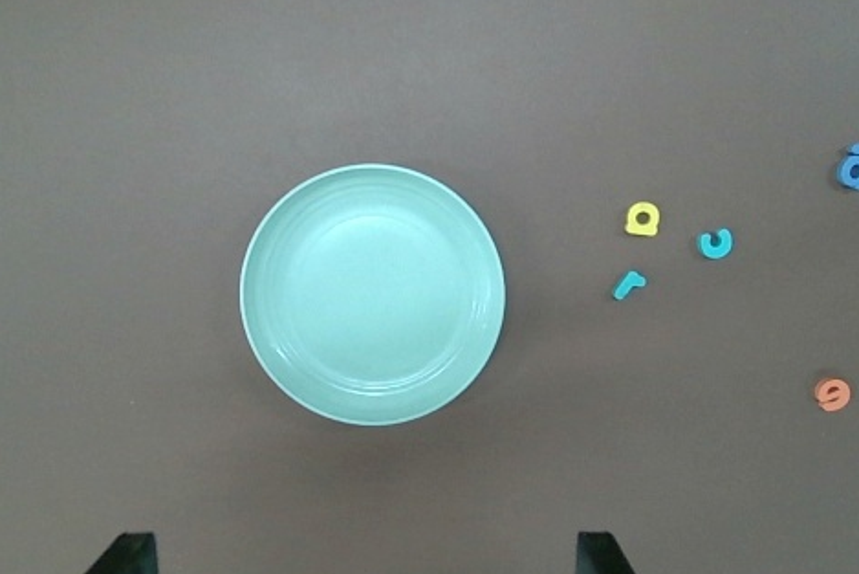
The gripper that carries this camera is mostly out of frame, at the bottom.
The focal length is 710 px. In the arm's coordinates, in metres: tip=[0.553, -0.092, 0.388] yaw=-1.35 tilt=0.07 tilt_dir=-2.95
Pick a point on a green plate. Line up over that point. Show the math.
Green plate: pixel (372, 294)
Going straight down, the gripper lands at: (402, 280)
Error right in the image ≈ -0.024 m
Error up in the image ≈ -0.010 m
Image right, in the arm's axes = (cos(yaw), sin(yaw)) = (cos(-1.35), sin(-1.35)) = (0.219, -0.976)
Image up, in the arm's axes = (-sin(yaw), cos(yaw)) = (0.976, 0.219)
Move = error right · image right + error up · image up = -0.024 · (0.219, -0.976) + (-0.010) · (0.976, 0.219) = (-0.015, 0.021) m
New position = tip + move = (0.553, -0.092) + (-0.015, 0.021) = (0.538, -0.071) m
Length of the move = √((-0.015)² + 0.021²) = 0.026 m
Lined up to begin with (within 0.02 m)? 0.026 ≥ 0.02, so no
